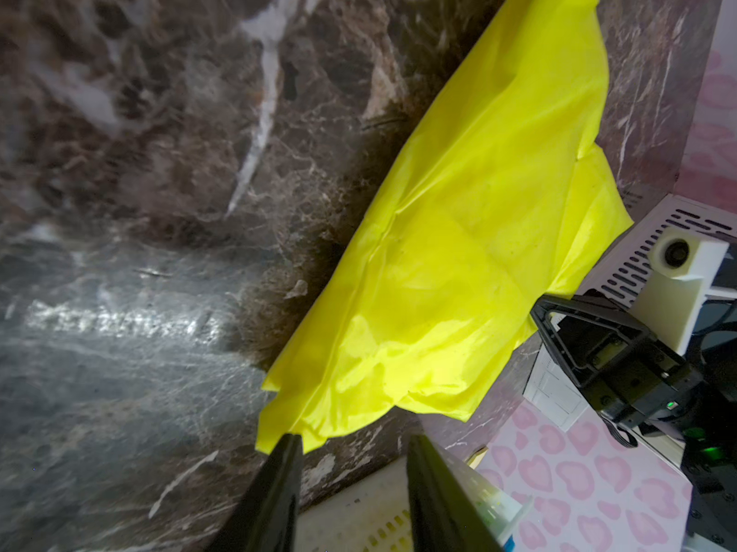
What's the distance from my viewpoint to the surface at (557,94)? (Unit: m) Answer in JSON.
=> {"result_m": 0.125}
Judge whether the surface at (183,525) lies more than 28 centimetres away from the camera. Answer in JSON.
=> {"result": false}
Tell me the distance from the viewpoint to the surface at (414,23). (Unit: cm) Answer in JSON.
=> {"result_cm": 9.9}
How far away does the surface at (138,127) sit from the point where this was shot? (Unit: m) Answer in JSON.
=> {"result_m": 0.070}
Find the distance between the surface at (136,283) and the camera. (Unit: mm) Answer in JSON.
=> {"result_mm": 87}
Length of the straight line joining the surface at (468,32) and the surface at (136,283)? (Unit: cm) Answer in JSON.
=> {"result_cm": 13.7}
